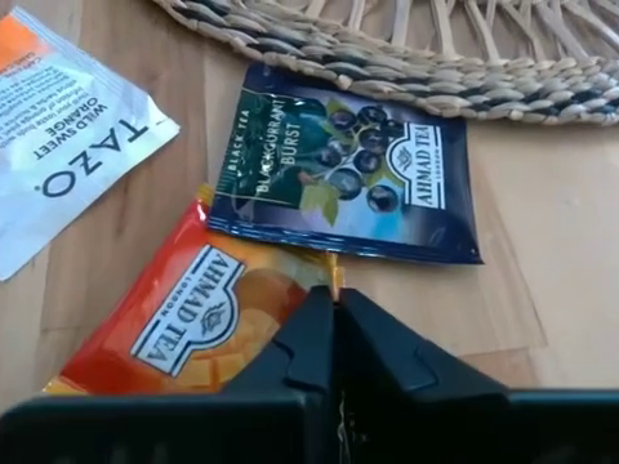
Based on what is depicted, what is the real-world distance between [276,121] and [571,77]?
0.365 ft

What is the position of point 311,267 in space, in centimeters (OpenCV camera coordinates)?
(0.0, 0.9, 11.1)

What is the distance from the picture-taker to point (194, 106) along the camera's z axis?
0.140 meters

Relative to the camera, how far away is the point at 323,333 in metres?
0.078

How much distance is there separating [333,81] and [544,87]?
77mm

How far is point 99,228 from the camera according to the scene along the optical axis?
11.9cm

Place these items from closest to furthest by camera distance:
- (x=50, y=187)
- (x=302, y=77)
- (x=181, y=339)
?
(x=181, y=339)
(x=50, y=187)
(x=302, y=77)

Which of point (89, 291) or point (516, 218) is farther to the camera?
point (516, 218)

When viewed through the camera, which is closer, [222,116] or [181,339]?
[181,339]

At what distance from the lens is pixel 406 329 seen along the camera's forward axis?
8.0 cm

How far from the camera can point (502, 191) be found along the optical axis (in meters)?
0.140

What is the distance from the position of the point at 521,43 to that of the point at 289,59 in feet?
0.315

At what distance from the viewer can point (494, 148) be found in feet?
0.479

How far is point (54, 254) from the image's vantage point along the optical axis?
0.376 feet

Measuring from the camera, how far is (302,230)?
0.113 m

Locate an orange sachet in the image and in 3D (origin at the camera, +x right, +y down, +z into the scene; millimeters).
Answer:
(190, 321), at (-29, 22, 100)

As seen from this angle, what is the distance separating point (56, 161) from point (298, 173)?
2.87 inches

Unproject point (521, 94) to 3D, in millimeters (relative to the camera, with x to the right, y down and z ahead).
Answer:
(75, -48, 148)
